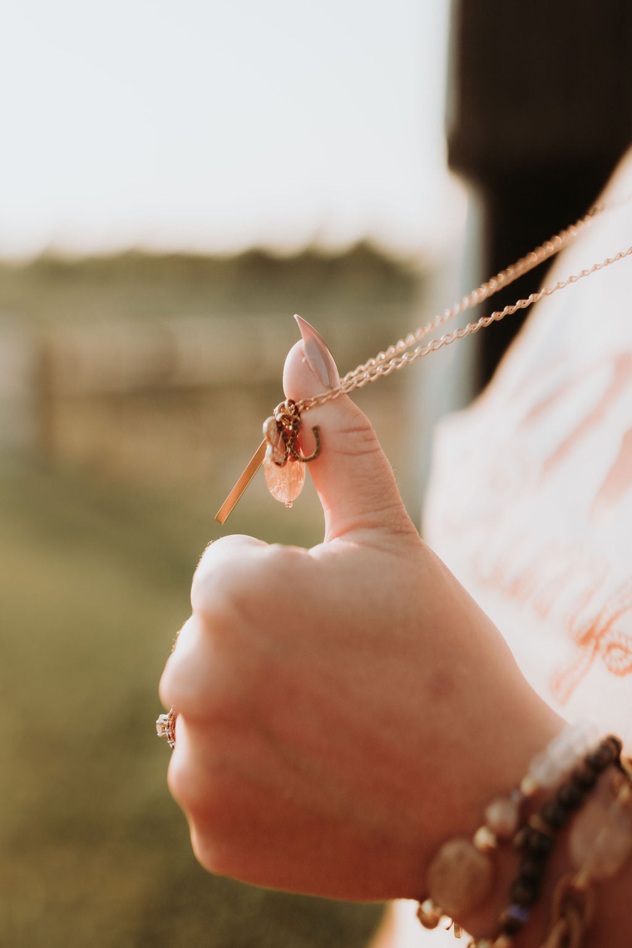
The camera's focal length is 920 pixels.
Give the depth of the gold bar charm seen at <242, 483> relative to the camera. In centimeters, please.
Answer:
24.0 cm.
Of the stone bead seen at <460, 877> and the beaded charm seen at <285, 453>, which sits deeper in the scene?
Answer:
The beaded charm.
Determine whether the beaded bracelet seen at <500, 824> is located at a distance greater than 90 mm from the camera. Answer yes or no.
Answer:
Yes.
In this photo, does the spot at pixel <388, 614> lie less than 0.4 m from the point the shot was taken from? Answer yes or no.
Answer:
Yes.
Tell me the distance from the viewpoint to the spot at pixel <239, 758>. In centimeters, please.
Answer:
19.7 cm.
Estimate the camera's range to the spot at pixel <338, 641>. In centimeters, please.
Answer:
19.7 cm.
